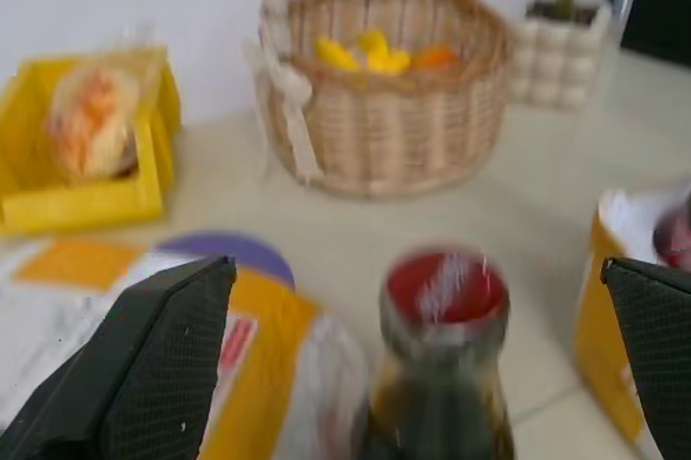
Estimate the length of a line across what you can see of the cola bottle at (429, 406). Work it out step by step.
Real span ≈ 3.7 cm
Opposite edges: (368, 406), (505, 406)
Span in pixels = 505 − 368 = 137 px
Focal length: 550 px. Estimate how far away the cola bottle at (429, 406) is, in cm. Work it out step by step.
Depth = focal length × real span ÷ span in pixels = 550 × 3.7 ÷ 137 = 14.9 cm
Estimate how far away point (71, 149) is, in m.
0.40
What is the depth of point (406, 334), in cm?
11.9
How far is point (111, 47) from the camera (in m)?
0.43
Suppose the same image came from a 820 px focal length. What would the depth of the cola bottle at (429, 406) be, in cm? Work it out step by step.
Depth = focal length × real span ÷ span in pixels = 820 × 3.7 ÷ 137 = 22.1 cm
